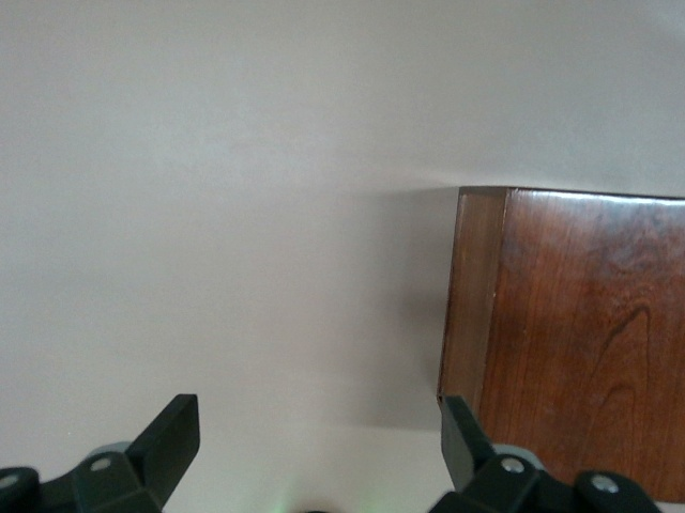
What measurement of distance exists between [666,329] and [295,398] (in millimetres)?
522

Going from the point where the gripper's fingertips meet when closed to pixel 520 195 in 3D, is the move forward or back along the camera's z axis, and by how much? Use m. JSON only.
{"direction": "forward", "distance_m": 0.254}

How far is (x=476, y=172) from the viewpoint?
62.2 centimetres

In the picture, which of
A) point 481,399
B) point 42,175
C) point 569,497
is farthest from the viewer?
point 42,175

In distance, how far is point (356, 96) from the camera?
0.611 m

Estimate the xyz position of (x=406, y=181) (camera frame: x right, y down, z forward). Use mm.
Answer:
(91, -121, 629)

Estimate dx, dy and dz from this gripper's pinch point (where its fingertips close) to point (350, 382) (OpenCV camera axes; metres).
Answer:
(0.018, 0.139, 0.524)

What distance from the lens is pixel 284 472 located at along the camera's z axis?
28.43 inches

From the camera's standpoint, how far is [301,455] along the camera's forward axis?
715 mm

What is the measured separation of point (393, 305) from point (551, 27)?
1.526ft

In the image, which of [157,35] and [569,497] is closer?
[569,497]

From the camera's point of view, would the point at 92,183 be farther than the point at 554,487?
Yes

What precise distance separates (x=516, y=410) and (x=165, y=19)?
705 millimetres

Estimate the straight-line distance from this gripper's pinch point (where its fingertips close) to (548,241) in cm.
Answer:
35.0

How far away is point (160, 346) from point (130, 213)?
22.5 cm

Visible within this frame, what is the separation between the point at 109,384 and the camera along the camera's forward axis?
70.5 centimetres

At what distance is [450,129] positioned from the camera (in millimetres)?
614

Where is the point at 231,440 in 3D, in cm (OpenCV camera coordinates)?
(-19.8, 31.2, 71.5)

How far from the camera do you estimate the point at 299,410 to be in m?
0.701

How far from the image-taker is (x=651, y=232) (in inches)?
16.50

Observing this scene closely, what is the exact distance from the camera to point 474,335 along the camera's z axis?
19.63 inches

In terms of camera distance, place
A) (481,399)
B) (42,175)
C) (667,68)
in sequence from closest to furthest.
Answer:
(481,399) < (667,68) < (42,175)

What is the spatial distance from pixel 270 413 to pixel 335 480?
0.550 feet

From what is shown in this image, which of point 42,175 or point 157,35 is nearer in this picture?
point 157,35

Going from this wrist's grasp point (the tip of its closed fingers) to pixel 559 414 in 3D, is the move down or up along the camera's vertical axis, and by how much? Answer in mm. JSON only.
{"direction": "down", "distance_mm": 108}

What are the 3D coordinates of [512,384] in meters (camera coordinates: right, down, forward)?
(0.182, 0.135, 0.452)

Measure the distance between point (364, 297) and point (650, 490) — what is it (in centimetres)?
42.2
